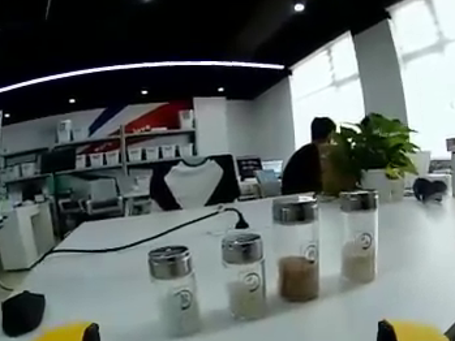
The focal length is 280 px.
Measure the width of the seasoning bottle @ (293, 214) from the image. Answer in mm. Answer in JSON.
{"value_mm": 51}

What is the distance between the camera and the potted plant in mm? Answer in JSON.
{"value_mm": 1011}

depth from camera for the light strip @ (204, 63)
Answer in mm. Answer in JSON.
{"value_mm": 3647}

